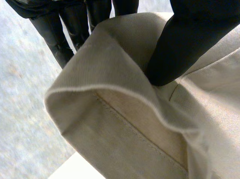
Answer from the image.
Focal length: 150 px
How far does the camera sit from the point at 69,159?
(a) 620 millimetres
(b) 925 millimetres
(a) 620 millimetres
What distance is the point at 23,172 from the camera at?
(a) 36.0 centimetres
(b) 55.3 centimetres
(b) 55.3 centimetres
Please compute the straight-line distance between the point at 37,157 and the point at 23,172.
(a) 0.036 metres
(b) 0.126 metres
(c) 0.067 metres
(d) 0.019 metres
(c) 0.067 metres
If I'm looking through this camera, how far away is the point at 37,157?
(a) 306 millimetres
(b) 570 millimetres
(b) 570 millimetres
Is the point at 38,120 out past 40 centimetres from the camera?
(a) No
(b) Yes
(b) Yes
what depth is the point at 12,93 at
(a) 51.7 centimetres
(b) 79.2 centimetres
(a) 51.7 centimetres
